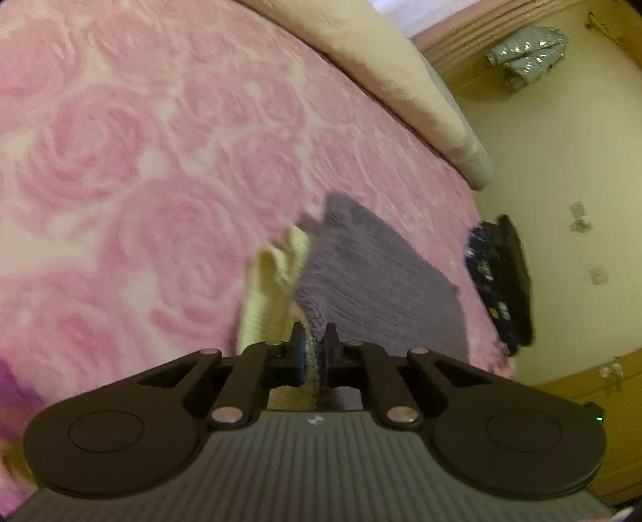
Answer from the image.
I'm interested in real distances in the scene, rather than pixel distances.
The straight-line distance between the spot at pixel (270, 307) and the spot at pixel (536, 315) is 168.1 centimeters.
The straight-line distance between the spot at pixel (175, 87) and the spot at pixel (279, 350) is 24.3 centimeters.
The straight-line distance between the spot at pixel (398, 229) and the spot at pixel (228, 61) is 30.9 centimeters.
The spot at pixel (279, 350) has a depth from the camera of 10.1 centimeters.
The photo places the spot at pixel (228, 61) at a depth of 27.8 centimeters.
